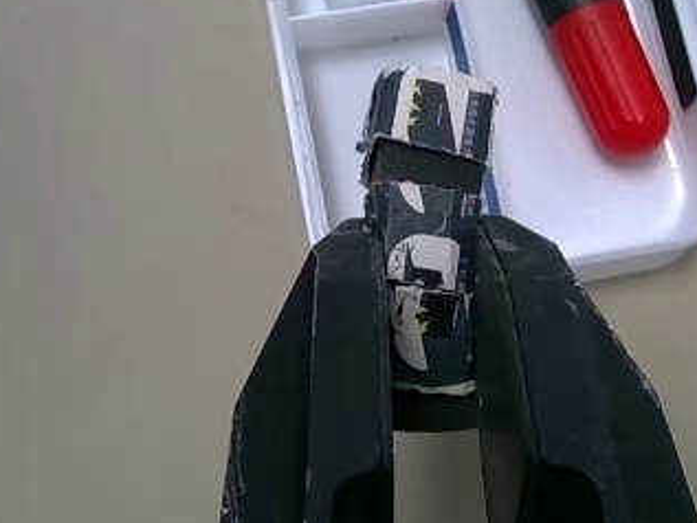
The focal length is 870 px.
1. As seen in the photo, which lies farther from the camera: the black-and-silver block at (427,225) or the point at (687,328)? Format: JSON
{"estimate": "point at (687,328)"}
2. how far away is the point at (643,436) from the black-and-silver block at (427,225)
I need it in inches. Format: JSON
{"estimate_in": 1.6}
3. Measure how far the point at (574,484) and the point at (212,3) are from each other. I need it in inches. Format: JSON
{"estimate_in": 5.8}
